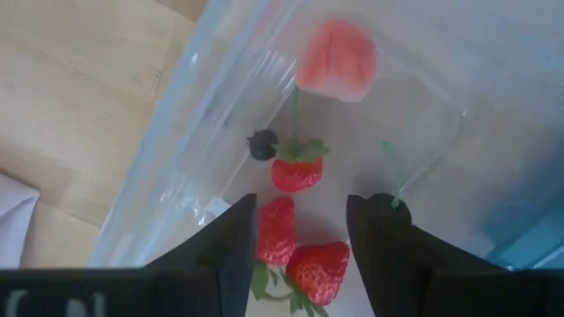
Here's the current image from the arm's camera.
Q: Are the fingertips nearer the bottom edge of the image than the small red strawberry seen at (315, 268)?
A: no
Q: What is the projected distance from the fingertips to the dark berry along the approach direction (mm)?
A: 46 mm
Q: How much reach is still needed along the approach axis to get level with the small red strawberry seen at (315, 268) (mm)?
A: 23 mm
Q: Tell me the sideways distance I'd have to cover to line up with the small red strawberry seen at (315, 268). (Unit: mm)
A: right: 7 mm
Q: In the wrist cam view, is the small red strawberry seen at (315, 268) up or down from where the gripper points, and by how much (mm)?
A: down: 49 mm
